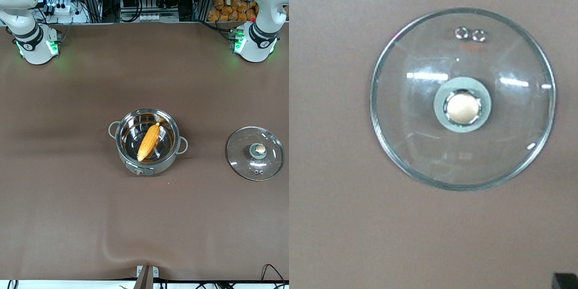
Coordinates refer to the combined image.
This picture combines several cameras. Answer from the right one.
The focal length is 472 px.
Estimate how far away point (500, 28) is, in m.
0.597
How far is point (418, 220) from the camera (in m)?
0.646
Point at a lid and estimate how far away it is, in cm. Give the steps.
Position in the image: (415, 126)
Edge pixels: (369, 99), (556, 99)
Apparent span = 556 − 369 = 187 px
Actual span ≈ 24.3 cm
Distance from the camera = focal length × actual span / apparent span = 472 × 24.3 / 187 = 61.3 cm
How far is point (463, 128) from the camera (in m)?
0.572
